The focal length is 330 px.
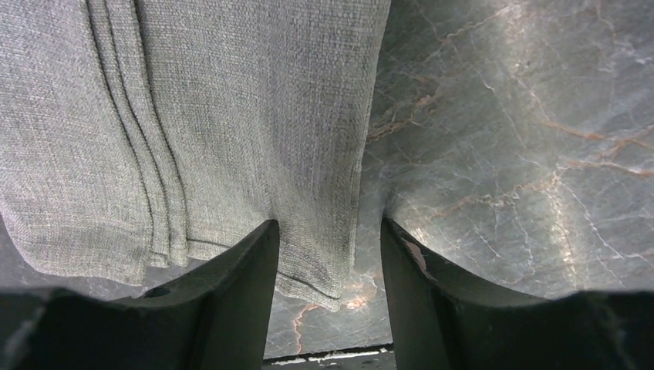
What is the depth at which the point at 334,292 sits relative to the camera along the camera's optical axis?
0.16 meters

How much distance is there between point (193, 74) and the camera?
113 millimetres

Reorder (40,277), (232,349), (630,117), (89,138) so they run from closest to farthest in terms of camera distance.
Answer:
(232,349) → (630,117) → (89,138) → (40,277)

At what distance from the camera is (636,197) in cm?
12.4

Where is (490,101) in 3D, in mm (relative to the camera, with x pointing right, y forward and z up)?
(53, 111, 29)

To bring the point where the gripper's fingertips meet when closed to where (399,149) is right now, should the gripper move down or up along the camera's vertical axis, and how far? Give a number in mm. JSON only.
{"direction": "up", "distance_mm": 33}

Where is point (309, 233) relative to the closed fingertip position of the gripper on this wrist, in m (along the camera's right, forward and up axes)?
(-0.007, -0.011, -0.001)

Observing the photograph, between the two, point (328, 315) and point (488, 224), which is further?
point (328, 315)

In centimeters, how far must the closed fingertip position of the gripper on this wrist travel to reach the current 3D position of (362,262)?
3.3

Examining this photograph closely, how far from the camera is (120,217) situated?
0.16 metres

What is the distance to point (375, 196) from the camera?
14.3cm

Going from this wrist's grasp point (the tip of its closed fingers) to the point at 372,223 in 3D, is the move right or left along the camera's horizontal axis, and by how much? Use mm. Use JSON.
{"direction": "right", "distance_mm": 20}

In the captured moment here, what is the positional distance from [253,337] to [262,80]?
7.8cm

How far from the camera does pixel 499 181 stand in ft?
0.42

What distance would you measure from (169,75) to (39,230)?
0.362 ft

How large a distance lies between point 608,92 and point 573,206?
0.05 m

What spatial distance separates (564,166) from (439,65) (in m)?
0.06

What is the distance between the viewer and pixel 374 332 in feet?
0.67

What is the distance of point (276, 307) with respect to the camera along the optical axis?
20.5 cm

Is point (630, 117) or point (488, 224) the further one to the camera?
point (488, 224)

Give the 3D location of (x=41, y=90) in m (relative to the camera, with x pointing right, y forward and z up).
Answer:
(-0.107, 0.122, 0.035)

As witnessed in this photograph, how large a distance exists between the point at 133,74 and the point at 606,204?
181 millimetres

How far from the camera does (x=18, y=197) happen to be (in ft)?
0.48

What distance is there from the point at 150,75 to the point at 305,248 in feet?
0.29

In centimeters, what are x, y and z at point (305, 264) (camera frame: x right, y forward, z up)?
(-1.2, 15.2, -3.5)

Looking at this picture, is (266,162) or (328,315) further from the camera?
(328,315)

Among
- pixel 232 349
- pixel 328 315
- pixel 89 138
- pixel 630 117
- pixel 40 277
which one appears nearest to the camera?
pixel 232 349
